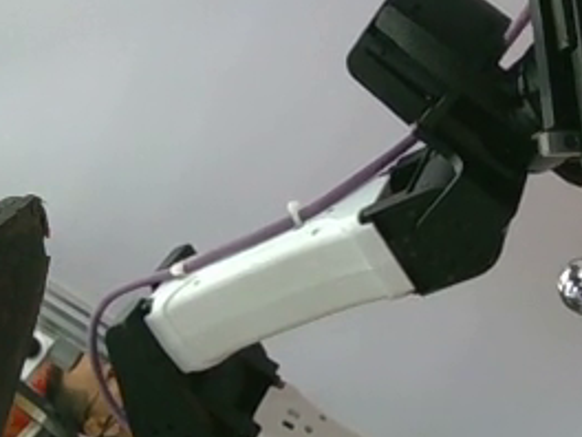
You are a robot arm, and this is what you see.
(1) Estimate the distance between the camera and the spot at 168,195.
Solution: around 0.988 meters
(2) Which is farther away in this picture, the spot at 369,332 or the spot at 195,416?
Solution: the spot at 369,332
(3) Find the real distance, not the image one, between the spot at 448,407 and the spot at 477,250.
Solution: around 0.531 meters
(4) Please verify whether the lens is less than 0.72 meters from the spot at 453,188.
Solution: yep
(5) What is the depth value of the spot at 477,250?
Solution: around 0.496 meters
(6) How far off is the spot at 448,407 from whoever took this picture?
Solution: around 0.993 meters
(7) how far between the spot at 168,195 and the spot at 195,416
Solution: around 0.388 meters
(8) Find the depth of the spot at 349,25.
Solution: around 0.855 meters
